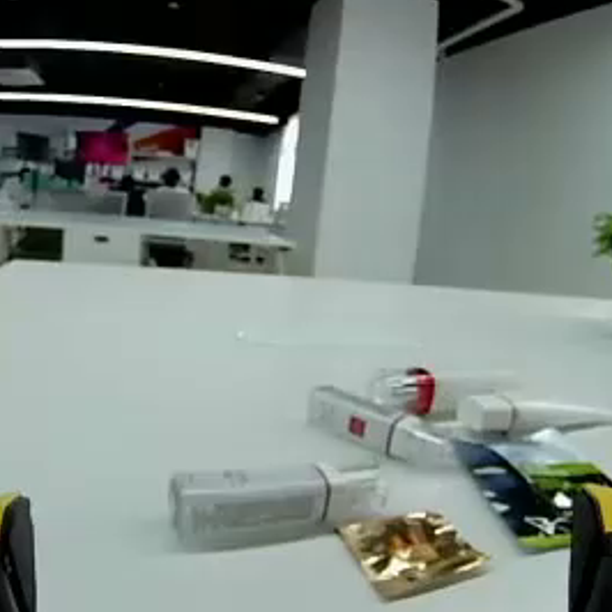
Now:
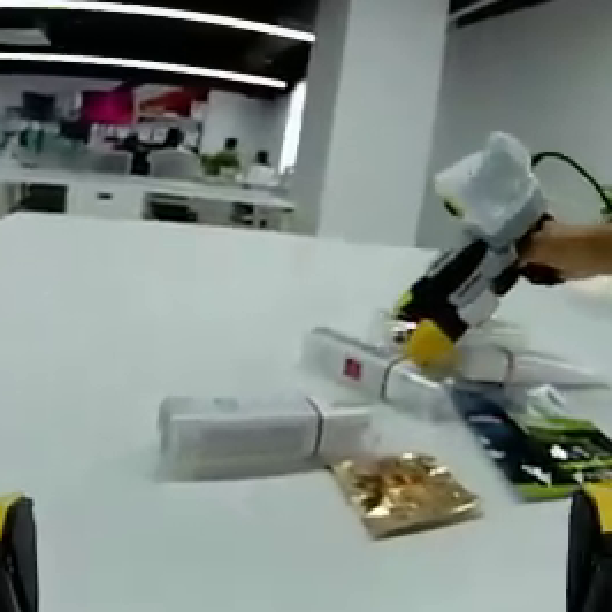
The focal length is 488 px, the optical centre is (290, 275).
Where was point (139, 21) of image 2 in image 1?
[131, 60]
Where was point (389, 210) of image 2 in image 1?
[385, 246]
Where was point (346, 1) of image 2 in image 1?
[335, 35]
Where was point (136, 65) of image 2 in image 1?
[129, 104]
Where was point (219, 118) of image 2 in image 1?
[213, 155]
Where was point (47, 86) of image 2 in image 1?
[41, 126]
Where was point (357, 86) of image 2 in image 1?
[349, 121]
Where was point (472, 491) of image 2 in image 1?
[478, 548]
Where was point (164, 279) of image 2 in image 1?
[165, 334]
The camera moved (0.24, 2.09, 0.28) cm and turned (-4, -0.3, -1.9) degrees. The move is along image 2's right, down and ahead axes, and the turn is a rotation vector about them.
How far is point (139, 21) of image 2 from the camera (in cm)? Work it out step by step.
In image 1: (131, 60)
Lens distortion: too large to triangulate
Estimated depth ≈ 433.8 cm
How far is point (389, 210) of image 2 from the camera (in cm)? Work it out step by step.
In image 1: (385, 246)
Lens distortion: small
With the camera's turn undone = (385, 246) rotated by (4, 0.3, 1.9) degrees = (390, 215)
Shift in y = 215 - 210 = 5 px, too small to triangulate
Estimated depth ≈ 303.5 cm
